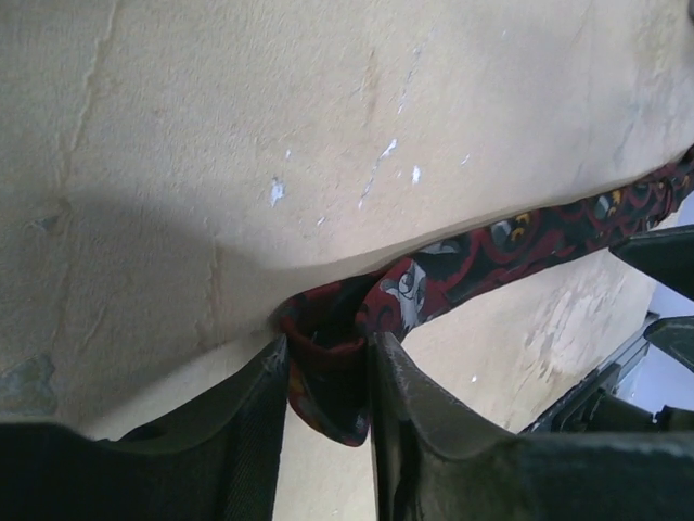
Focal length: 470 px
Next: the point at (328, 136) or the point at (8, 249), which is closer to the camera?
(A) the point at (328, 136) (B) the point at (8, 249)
B

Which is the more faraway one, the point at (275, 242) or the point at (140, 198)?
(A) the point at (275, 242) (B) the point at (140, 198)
A

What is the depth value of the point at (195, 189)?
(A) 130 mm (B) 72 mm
A

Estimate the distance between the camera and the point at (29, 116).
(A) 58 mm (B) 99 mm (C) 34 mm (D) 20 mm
B

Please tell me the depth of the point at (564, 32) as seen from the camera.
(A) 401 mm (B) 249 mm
B

